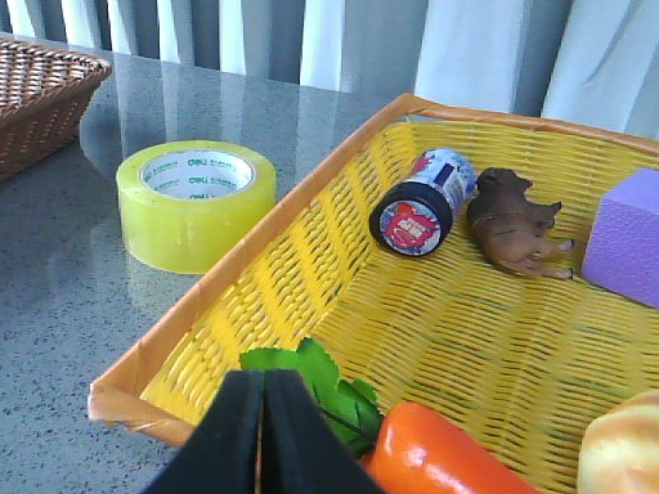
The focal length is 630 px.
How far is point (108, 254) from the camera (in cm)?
43.8
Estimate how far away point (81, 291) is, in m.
0.401
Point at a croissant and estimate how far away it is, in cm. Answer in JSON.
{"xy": [627, 475], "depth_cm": 24.6}
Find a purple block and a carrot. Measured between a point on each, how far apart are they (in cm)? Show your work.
Purple block: at (630, 260), depth ≈ 37.7 cm
Carrot: at (426, 462), depth ≈ 23.2 cm
Gap in the image plane ≈ 17.4 cm
Depth gap = 37.7 - 23.2 = 14.5 cm
Total distance = sqrt(gap in the image plane^2 + depth gap^2) = sqrt(17.4^2 + 14.5^2) = 22.6 cm
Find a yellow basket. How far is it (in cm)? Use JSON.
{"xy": [520, 359], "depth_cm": 34.4}
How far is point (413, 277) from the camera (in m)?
0.403
